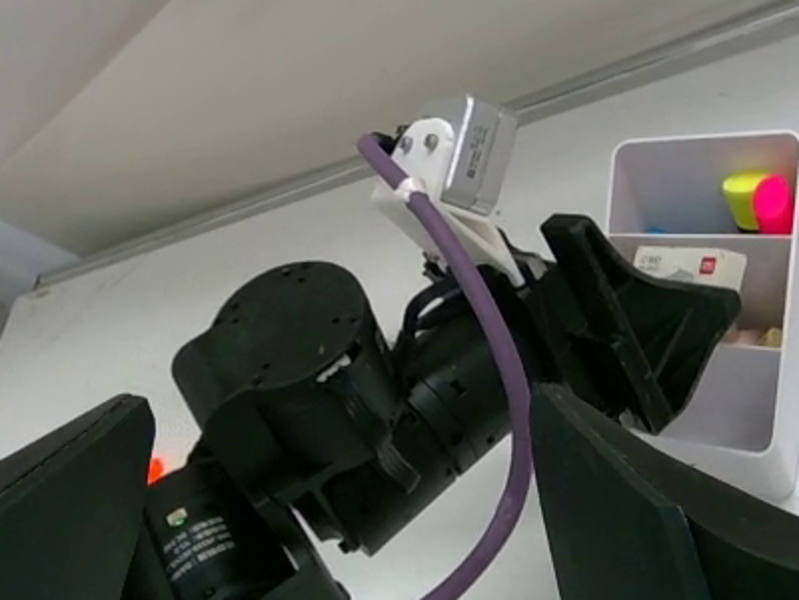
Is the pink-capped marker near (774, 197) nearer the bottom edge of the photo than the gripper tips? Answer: no
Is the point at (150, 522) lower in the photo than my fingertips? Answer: yes
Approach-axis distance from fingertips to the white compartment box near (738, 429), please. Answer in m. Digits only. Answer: 0.153
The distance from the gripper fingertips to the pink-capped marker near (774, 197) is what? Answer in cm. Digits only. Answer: 33.0
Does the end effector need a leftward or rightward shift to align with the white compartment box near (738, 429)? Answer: right
